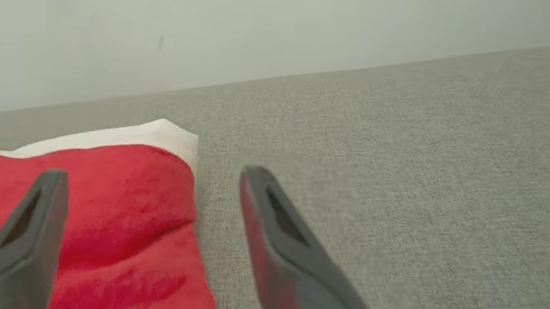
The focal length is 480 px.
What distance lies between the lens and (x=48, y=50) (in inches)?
22.60

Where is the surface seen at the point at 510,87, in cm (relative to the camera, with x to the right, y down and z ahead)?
(16.7, -4.8, 38.5)

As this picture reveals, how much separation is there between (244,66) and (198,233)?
379mm

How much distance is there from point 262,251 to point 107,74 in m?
0.56

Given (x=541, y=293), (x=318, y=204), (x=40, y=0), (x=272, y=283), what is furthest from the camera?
(x=40, y=0)

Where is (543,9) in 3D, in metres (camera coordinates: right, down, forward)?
(0.288, -0.159, 0.587)

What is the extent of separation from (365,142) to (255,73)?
30.8 centimetres

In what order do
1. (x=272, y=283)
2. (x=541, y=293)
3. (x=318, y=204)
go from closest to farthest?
1. (x=272, y=283)
2. (x=541, y=293)
3. (x=318, y=204)

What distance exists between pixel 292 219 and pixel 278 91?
320 mm

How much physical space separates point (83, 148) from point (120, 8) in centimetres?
38.0

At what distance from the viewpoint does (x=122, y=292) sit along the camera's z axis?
18.9 cm

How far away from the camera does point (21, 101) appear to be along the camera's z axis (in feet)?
1.98

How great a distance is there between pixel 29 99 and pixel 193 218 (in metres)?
0.48

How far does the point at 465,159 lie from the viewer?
0.30 meters

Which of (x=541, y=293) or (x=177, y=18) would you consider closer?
(x=541, y=293)

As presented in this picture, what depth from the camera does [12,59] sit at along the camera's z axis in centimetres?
57.6

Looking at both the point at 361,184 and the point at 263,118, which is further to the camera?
the point at 263,118

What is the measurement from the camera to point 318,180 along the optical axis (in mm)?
290

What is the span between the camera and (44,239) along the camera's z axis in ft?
0.28

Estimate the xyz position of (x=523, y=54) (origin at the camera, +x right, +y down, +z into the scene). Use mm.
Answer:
(208, -85, 457)

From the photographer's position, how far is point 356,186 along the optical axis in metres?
0.28

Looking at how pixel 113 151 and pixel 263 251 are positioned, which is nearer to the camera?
pixel 263 251

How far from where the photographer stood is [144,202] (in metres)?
0.21
